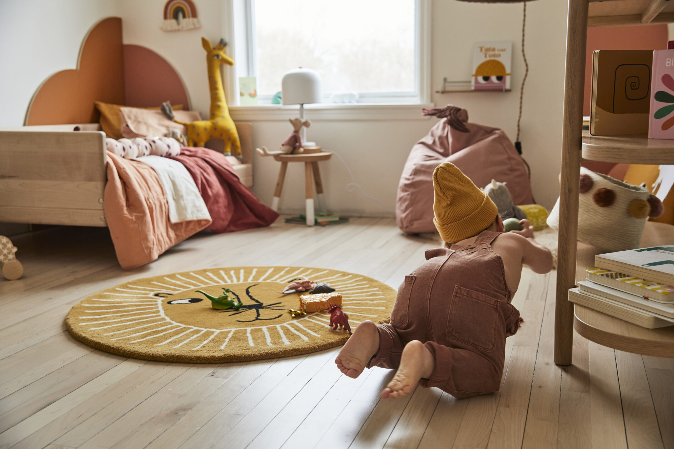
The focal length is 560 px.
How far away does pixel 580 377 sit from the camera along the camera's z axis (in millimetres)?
1342

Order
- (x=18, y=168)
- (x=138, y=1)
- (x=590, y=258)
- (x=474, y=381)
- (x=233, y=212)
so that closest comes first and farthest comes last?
(x=474, y=381)
(x=590, y=258)
(x=18, y=168)
(x=233, y=212)
(x=138, y=1)

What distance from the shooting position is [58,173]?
8.07 ft

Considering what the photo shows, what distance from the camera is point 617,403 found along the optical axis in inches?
47.5

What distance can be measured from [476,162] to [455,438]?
209 centimetres

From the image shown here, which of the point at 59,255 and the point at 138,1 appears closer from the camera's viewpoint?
the point at 59,255

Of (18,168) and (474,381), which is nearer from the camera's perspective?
(474,381)

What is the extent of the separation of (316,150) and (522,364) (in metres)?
2.33

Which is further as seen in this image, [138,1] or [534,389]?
[138,1]

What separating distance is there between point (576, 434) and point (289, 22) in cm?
349

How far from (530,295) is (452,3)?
6.89 ft

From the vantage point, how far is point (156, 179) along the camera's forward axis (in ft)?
8.67

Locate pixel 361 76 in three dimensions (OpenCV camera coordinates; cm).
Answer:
(17, -101, 381)

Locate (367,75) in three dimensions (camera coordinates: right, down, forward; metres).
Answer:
(0.20, -1.01, 3.80)

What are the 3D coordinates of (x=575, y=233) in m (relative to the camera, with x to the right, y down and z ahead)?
(0.57, 0.02, 1.35)

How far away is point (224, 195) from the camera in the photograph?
3281 mm

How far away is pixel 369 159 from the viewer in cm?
370

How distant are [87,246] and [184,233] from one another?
22.2 inches

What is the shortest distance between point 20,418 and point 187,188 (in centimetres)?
174

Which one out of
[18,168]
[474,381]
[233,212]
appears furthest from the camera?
[233,212]

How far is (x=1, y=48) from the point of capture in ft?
10.2

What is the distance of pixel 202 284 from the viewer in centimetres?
216

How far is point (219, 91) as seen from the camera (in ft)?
12.5
